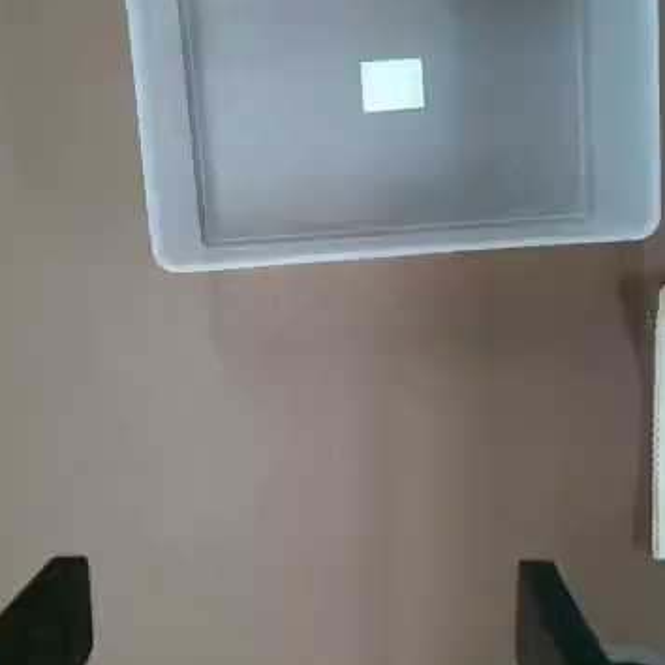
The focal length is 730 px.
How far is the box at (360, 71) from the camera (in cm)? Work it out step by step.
Actual size ≈ 32.4 cm
Edge pixels: (133, 73), (657, 69)
Size in the image = sqrt((657 - 133)^2 + (73 - 69)^2) = 524 px
Distance = focal length * actual size / size in the image = 730 * 32.4 / 524 = 45.1 cm
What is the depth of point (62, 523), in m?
0.595
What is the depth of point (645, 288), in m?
0.567
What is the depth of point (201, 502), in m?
0.593
